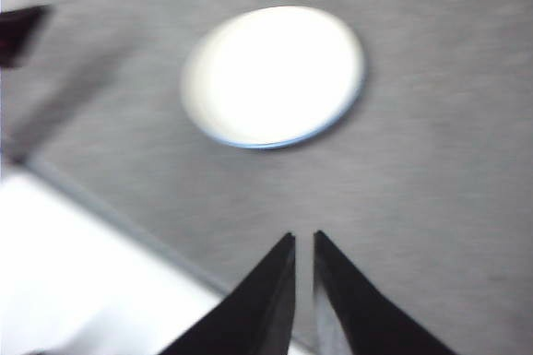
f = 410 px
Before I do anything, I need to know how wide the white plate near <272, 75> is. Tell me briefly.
246mm, roughly.
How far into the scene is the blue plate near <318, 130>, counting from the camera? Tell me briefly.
Approximately 462mm.
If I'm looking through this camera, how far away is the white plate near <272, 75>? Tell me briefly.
Around 518mm.
